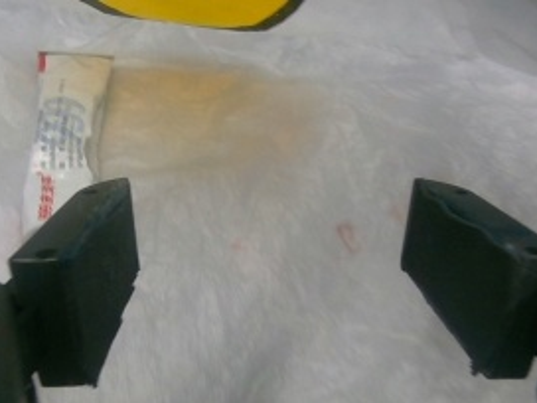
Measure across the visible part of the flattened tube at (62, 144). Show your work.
Physical span ≈ 2.1 cm
Opposite edges: (35, 141), (95, 148)
Span in pixels = √((95 - 35)² + (148 - 141)²) = 60 px
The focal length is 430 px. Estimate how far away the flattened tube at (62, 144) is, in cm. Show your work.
Depth = focal length × physical span / span in pixels = 430 × 2.1 / 60 = 15.1 cm
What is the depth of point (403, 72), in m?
0.239
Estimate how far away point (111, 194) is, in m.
0.096
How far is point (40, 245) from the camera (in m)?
0.076
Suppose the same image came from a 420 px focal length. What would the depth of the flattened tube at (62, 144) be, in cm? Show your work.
Depth = focal length × physical span / span in pixels = 420 × 2.1 / 60 = 14.7 cm
